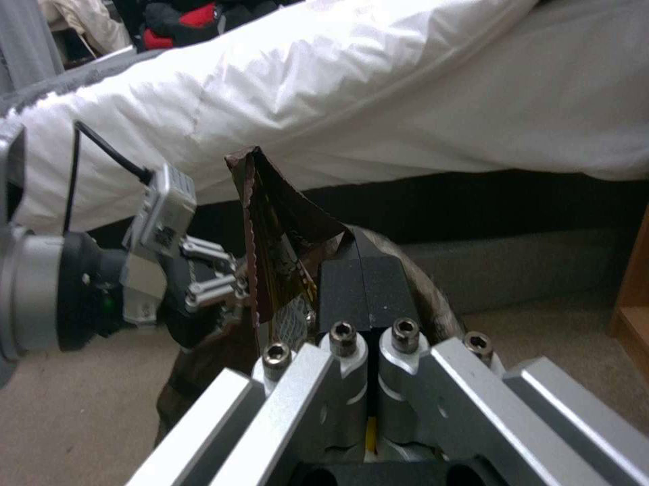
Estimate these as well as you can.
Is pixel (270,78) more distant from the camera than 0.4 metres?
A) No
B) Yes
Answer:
B) Yes
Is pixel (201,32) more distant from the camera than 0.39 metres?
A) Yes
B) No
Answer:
A) Yes
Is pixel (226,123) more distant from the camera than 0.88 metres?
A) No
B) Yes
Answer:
A) No
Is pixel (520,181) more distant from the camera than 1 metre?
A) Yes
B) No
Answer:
B) No
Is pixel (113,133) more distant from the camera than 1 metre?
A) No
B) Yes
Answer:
A) No
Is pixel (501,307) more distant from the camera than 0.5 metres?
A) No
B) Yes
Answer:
B) Yes
